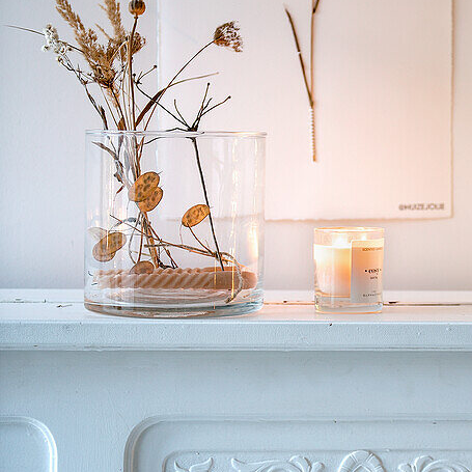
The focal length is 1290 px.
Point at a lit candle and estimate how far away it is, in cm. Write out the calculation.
Pixel: (348, 269)
Edge pixels: (348, 227), (348, 308)
Size in pixels = 308 - 227 = 81 px
True size: about 8.1 cm
Depth = focal length * true size / size in pixels = 1290 * 8.1 / 81 = 129.0 cm
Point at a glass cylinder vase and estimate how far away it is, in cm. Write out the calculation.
Pixel: (173, 222)
Edge pixels: (158, 315), (190, 131)
Size in pixels = sqrt((190 - 158)^2 + (315 - 131)^2) = 187 px
True size: about 18.3 cm
Depth = focal length * true size / size in pixels = 1290 * 18.3 / 187 = 126.2 cm
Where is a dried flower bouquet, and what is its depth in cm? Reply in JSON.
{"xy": [131, 147], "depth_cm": 125.1}
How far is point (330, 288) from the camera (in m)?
1.290
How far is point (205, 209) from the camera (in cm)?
125.8
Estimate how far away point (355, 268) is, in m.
1.284
